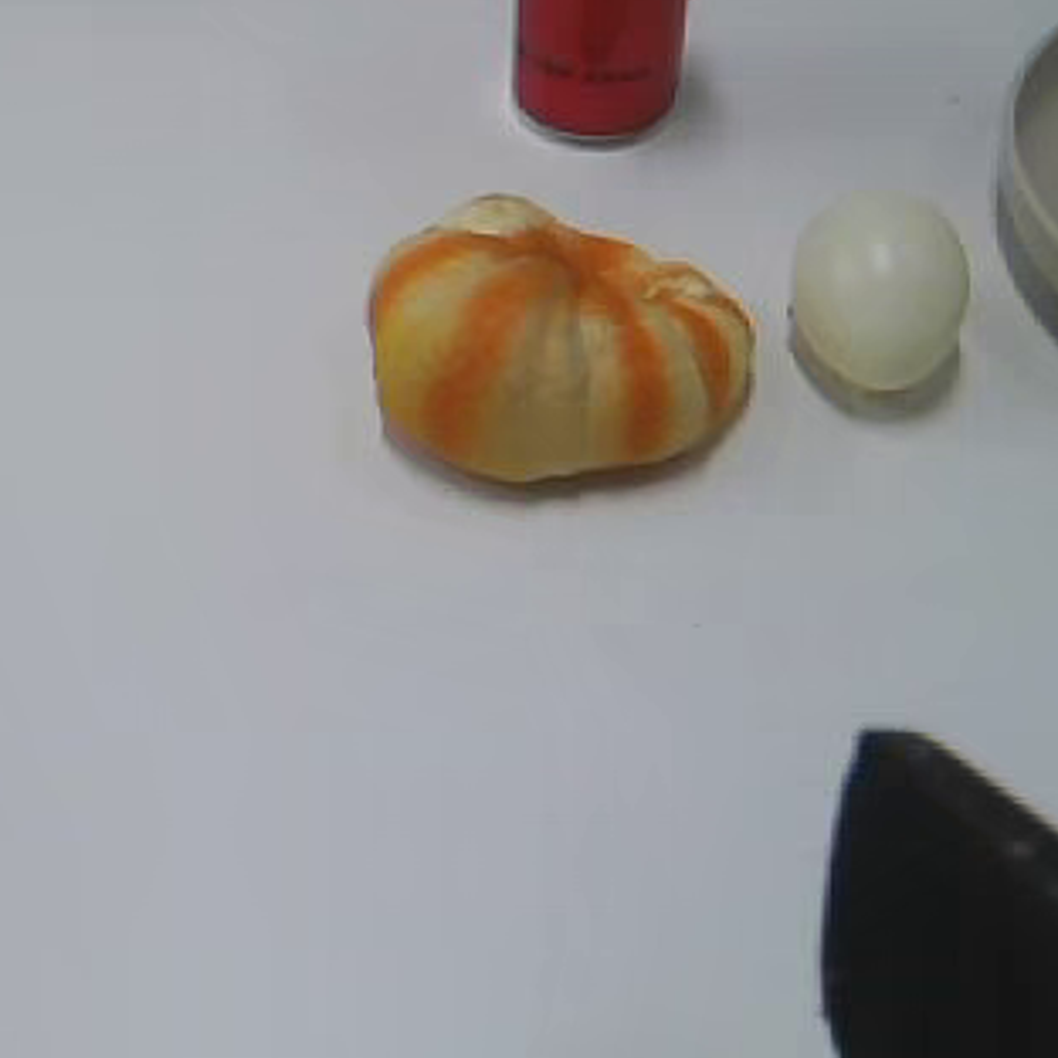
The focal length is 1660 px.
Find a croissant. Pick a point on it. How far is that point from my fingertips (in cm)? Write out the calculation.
Where the fingertips would meet: pixel (349, 864), depth ≈ 12.0 cm
Croissant: pixel (547, 350), depth ≈ 40.6 cm
Ahead = object depth - fingertip depth = 40.6 - 12.0 = 28.6 cm
Right of the fingertips ≈ 5.4 cm
Down from the fingertips ≈ -4.8 cm
Total distance = √(ahead² + right² + down²) = √(28.6² + 5.4² + (-4.8)²) = 29.5 cm
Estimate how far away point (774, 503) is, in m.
0.42
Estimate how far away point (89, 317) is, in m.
0.48
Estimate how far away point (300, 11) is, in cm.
58.8
